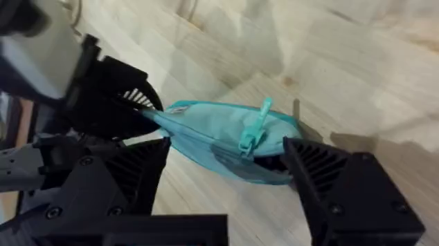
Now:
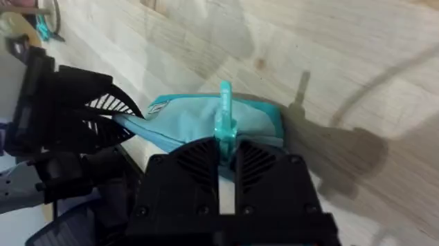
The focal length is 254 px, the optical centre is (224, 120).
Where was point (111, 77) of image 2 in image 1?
[146, 74]
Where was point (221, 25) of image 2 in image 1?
[255, 44]
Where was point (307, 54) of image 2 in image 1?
[334, 79]
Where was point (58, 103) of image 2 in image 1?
[102, 87]
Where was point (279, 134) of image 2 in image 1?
hidden
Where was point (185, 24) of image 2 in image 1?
[218, 38]
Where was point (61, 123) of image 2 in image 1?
[102, 106]
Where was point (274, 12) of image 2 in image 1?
[308, 40]
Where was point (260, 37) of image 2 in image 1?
[292, 59]
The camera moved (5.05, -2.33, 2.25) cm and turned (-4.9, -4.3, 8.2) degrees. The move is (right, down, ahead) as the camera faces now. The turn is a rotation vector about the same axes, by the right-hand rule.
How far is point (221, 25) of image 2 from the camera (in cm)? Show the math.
Match in image 1: (255, 44)
Lens distortion: small
Without the rotation = (255, 44) rotated by (4.9, 4.3, -8.2) degrees = (262, 14)
Shift in x = 262 - 221 = 41 px
Pixels from centre = 262 - 224 = 38 px
Depth = (focal length * move right - pixels from centre * move ahead) / shift = (254 * 5.05 - 38 * 2.25) / 41 = (1282.7 - 85.5) / 41 = 1197.2 / 41 = 29.2 cm
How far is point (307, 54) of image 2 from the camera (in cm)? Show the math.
Match in image 1: (334, 79)
Lens distortion: small
Without the rotation = (334, 79) rotated by (4.9, 4.3, -8.2) degrees = (351, 37)
Shift in x = 351 - 307 = 44 px
Pixels from centre = 351 - 224 = 127 px
Depth = (focal length * move right - pixels from centre * move ahead) / shift = (254 * 5.05 - 127 * 2.25) / 44 = (1282.7 - 285.75) / 44 = 996.95 / 44 = 22.7 cm
